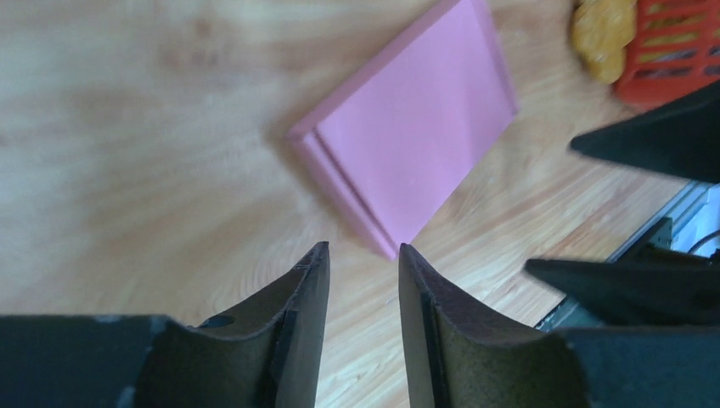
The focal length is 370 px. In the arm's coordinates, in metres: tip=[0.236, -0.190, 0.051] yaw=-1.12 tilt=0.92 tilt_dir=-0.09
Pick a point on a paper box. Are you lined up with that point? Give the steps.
Paper box: pixel (416, 127)
Spot straight below the gripper: (312, 230)
Error right in the image ≈ 0.043 m
Error up in the image ≈ 0.052 m
Image right, in the arm's axes = (cos(yaw), sin(yaw)) = (cos(-1.12), sin(-1.12)) = (0.436, -0.900)
Image up, in the arm's axes = (-sin(yaw), cos(yaw)) = (0.900, 0.436)
Move = error right × image right + error up × image up = 0.043 × (0.436, -0.900) + 0.052 × (0.900, 0.436) = (0.066, -0.016) m
Goal = tip + move = (0.236, -0.190) + (0.066, -0.016) = (0.302, -0.206) m
Length of the move = √(0.066² + (-0.016)²) = 0.068 m
Lined up (within 0.02 m)? 0.068 ≥ 0.02, so no
